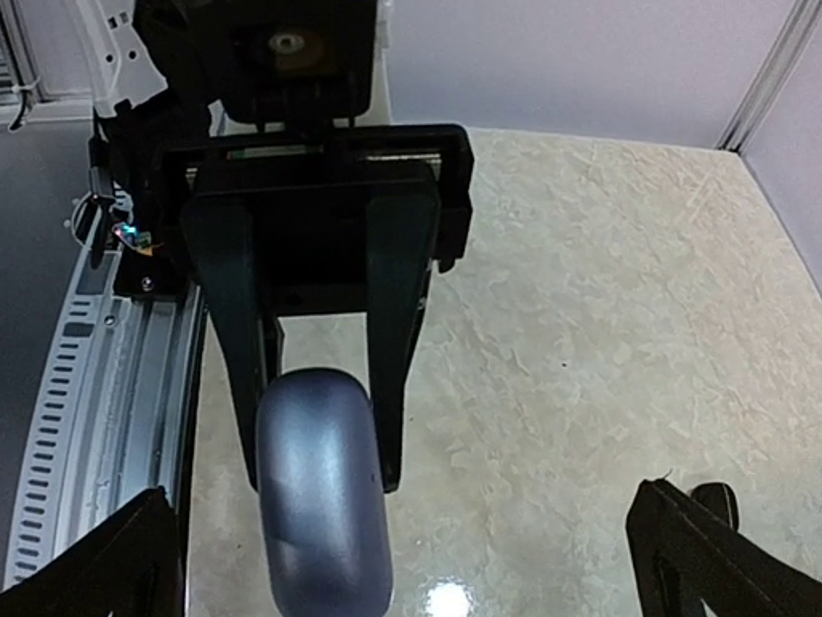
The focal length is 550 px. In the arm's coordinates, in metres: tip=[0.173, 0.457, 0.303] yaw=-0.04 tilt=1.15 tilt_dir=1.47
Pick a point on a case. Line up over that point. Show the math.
Case: pixel (319, 518)
Going straight down, the gripper lands at: (396, 538)
Error right in the picture ≈ -0.016 m
Error up in the picture ≈ 0.002 m
Picture right, in the arm's axes = (cos(yaw), sin(yaw)) = (cos(-0.04), sin(-0.04)) = (0.999, -0.040)
Picture up, in the arm's axes = (-sin(yaw), cos(yaw)) = (0.040, 0.999)
Move = error right · picture right + error up · picture up = -0.016 · (0.999, -0.040) + 0.002 · (0.040, 0.999) = (-0.016, 0.003) m
Target = tip + move = (0.173, 0.457) + (-0.016, 0.003) = (0.157, 0.460) m
Length of the move = √((-0.016)² + 0.003²) = 0.016 m
Lined up already (within 0.02 m)? 0.016 < 0.02, so yes
